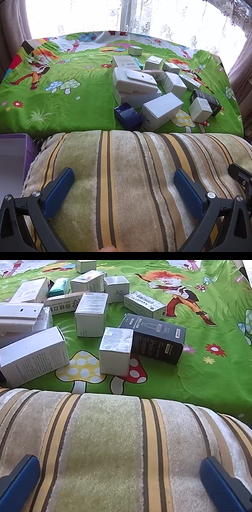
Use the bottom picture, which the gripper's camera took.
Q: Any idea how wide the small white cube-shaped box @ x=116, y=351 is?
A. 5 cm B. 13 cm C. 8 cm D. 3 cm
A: D
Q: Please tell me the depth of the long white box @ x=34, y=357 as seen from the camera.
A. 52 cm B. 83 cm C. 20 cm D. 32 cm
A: C
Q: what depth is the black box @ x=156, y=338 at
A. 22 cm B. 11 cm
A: A
